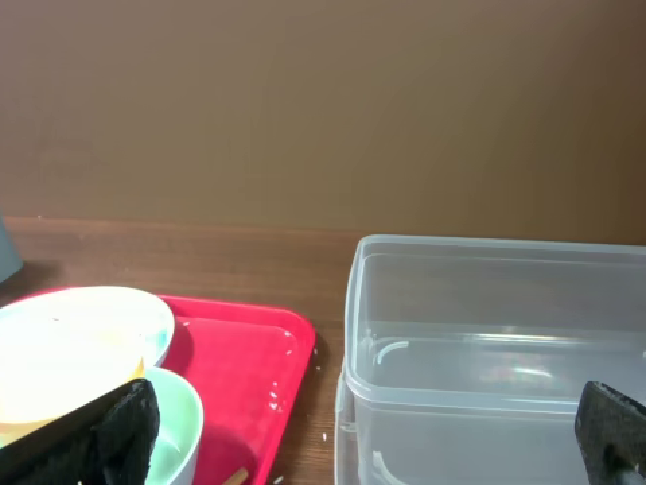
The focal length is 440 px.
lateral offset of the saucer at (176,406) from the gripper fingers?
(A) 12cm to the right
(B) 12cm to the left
B
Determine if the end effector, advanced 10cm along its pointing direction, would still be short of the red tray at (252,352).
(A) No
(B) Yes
B
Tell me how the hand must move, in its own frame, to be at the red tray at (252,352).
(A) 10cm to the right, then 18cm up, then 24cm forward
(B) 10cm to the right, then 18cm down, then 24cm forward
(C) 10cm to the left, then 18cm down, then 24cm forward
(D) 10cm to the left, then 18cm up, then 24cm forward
C
